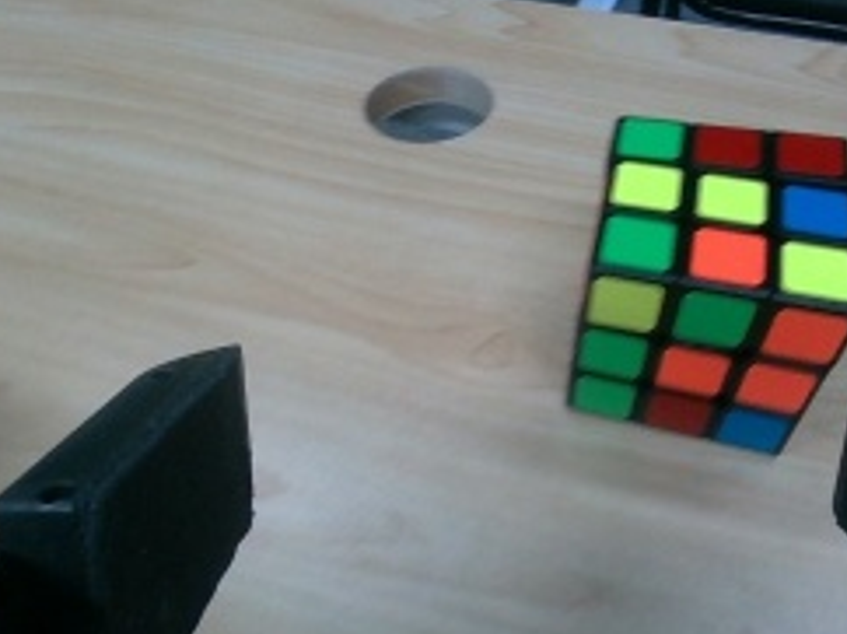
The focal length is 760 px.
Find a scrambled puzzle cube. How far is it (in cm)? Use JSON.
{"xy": [722, 309], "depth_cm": 15.6}
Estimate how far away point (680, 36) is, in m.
0.311
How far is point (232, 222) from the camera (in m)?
0.256
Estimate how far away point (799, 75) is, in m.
0.290
